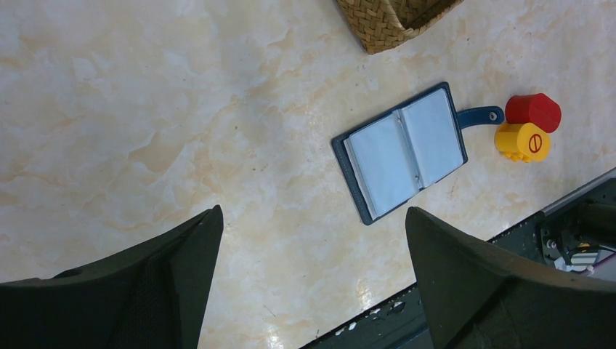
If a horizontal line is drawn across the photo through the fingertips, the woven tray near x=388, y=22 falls above it.
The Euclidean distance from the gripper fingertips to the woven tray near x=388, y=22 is 20.1 centimetres.
